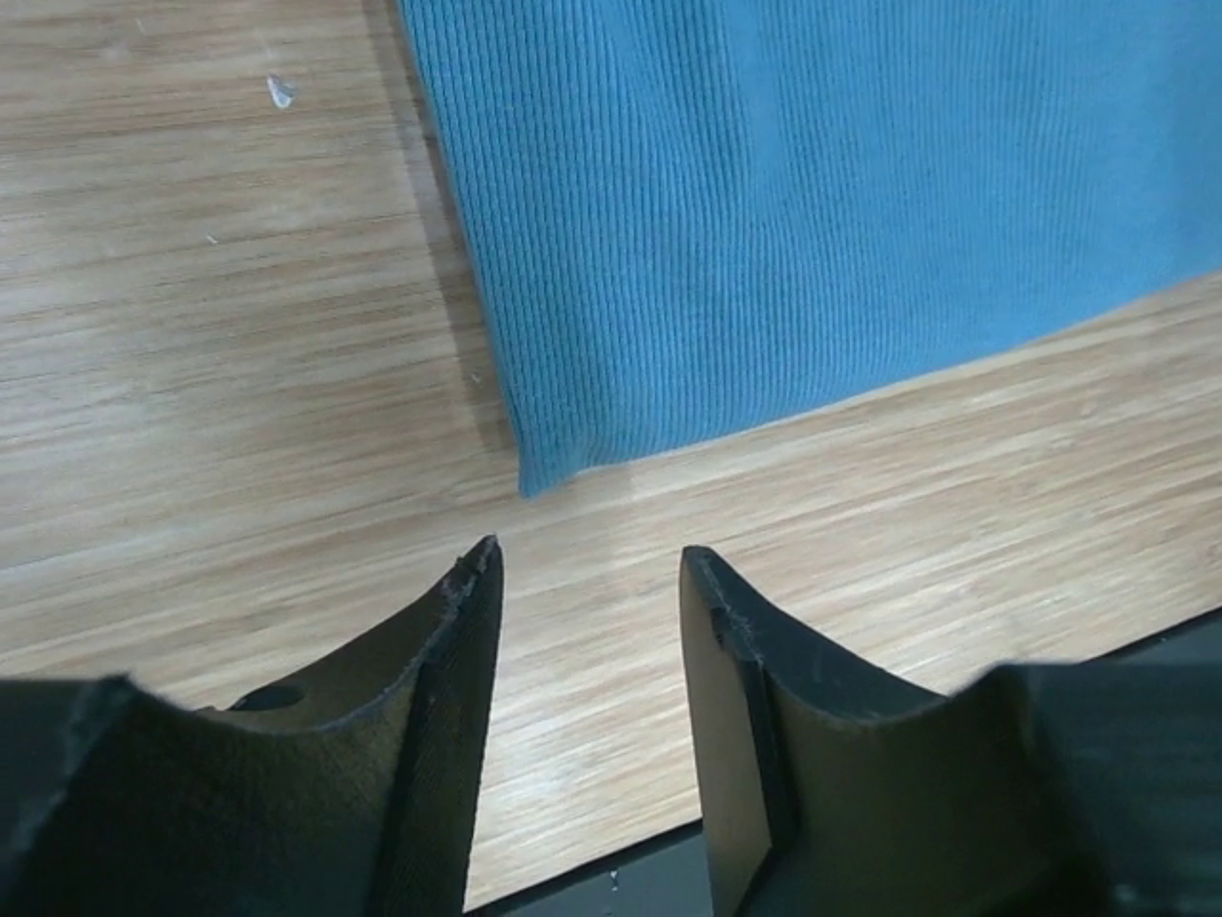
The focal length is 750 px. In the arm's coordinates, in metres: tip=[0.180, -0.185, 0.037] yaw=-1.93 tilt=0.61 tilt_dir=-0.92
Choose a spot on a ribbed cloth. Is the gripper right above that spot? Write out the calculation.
Ribbed cloth: pixel (745, 211)
Where the gripper would land: (555, 501)
Gap right in the image ≈ 0.031 m
Gap up in the image ≈ 0.064 m
Image right, in the arm's axes = (cos(yaw), sin(yaw)) = (cos(-1.93), sin(-1.93)) = (-0.352, -0.936)
Image up, in the arm's axes = (-sin(yaw), cos(yaw)) = (0.936, -0.352)
Move = gap right * image right + gap up * image up = 0.031 * (-0.352, -0.936) + 0.064 * (0.936, -0.352) = (0.049, -0.052) m
Goal = tip + move = (0.180, -0.185) + (0.049, -0.052) = (0.229, -0.237) m
Distance to move = sqrt(0.049^2 + (-0.052)^2) = 0.071 m
Lined up (within 0.02 m)? 0.071 >= 0.02, so no
